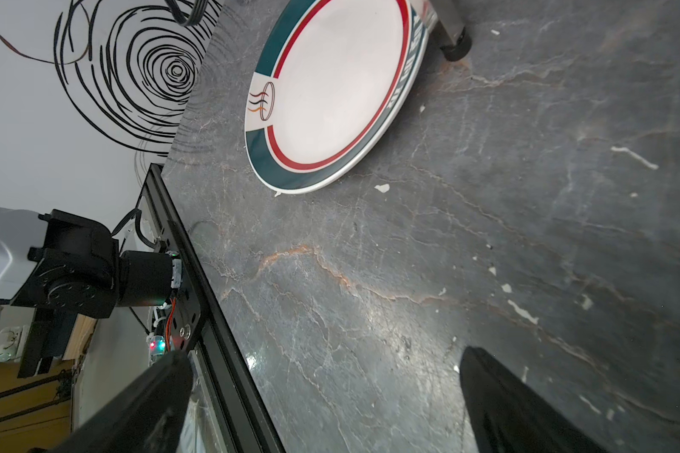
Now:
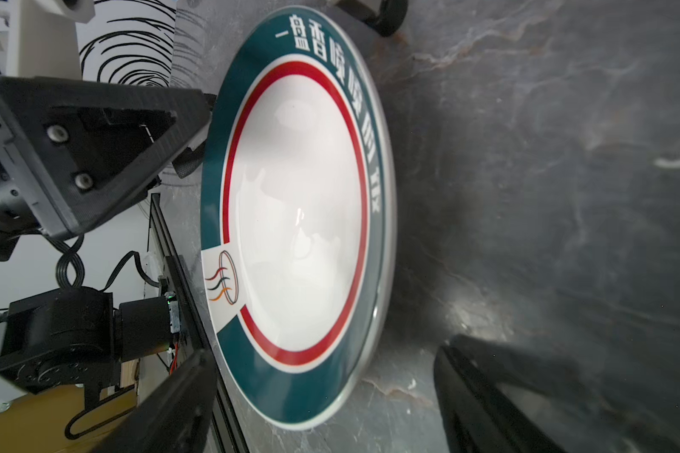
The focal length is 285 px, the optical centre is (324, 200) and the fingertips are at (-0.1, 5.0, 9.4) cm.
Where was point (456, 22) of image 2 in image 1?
[505, 61]
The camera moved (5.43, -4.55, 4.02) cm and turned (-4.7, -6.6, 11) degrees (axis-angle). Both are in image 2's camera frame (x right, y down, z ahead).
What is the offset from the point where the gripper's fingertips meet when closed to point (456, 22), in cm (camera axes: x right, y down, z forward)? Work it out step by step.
Same point in image 1: (505, 61)
Lens distortion: small
Corrected for the turn = (505, 61) rotated by (4.7, 6.6, -11) degrees = (529, -23)
Parallax in x = 529 - 456 = 73 px
Pixels from centre = 529 - 324 = 205 px
Depth = (focal length * move right - pixels from centre * move ahead) / parallax = (285 * 5.43 - 205 * 4.02) / 73 = (1547.55 - 824.1) / 73 = 723.45 / 73 = 9.9 cm
Right of the camera ~ 4.6 cm
Down from the camera ~ -5.8 cm
From the fingertips = (right, down, depth) - fingertips = (4.6, -5.8, 9.9) - (-0.1, 5.0, 9.4) = (4.7, -10.8, 0.5) cm
Between the fingers? no
